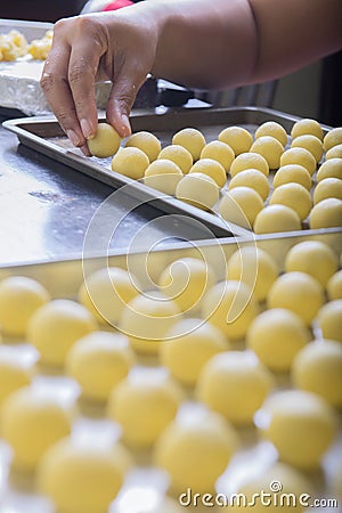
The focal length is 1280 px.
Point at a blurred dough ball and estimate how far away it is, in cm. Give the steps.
Pixel: (196, 450)
Endpoints: (171, 489), (221, 417)
Span in pixels = sqrt((221 - 171)^2 + (489 - 417)^2) = 88 px
Actual span: about 2.9 cm
Depth = focal length * actual span / span in pixels = 1280 * 2.9 / 88 = 42.2 cm
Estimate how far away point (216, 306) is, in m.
0.54
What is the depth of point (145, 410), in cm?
45.0
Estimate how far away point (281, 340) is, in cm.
50.5
